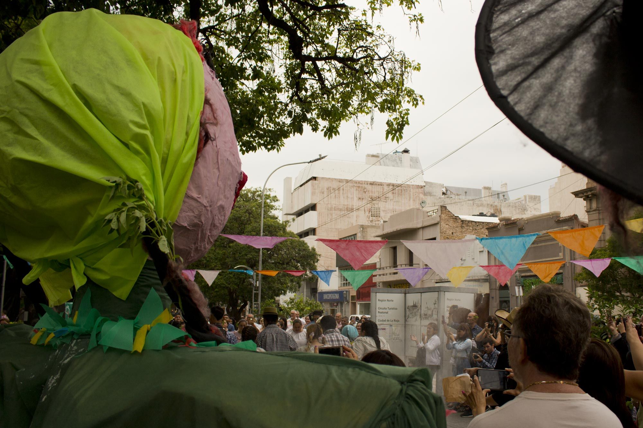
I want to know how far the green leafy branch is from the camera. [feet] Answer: 9.9 feet
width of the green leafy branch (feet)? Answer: 0.7 feet
